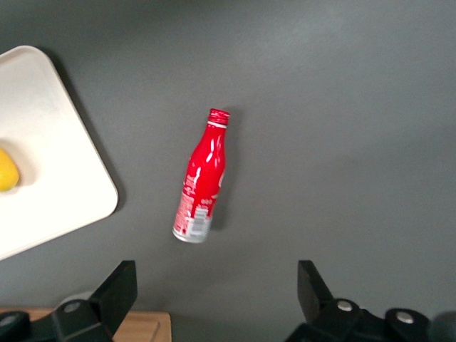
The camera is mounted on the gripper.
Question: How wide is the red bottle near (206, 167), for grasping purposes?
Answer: I'd say 2.0 in.

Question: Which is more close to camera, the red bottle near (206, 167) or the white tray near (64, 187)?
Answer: It looks like the red bottle is nearer.

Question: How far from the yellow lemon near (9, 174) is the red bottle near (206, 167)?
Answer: Close to 11.5 in.

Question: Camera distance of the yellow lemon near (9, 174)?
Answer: Somewhere near 15.6 in.

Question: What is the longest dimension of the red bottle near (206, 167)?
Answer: 7.4 in or so.

